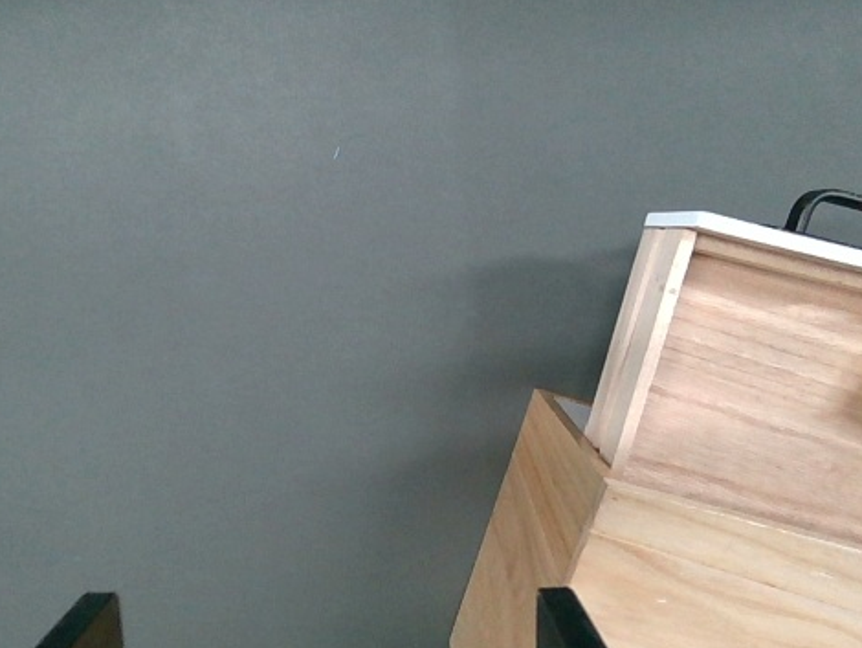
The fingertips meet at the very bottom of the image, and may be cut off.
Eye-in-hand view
the drawer at (776, 395) along-axis distance ahead of gripper (centimeters) ... 32
wrist-cam TCP alignment to the drawer at (776, 395) (centimeters) ... 28 to the right, 2 up
